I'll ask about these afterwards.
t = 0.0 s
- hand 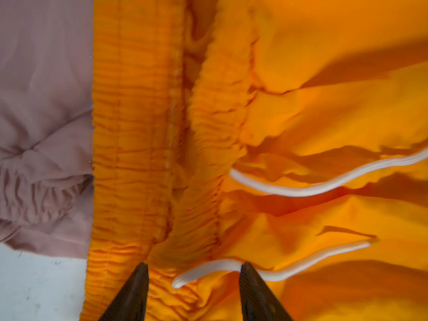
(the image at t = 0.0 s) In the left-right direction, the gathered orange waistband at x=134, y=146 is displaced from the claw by 0.031 meters to the left.
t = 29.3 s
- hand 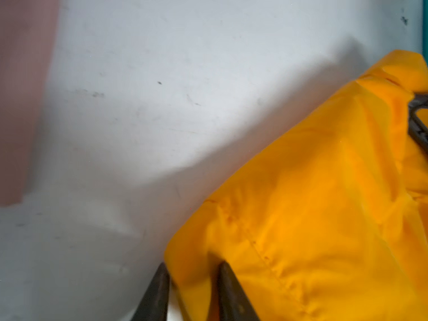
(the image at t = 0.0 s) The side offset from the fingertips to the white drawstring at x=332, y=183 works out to 0.092 meters to the right.
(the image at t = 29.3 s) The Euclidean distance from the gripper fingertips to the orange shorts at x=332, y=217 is 0.084 meters.
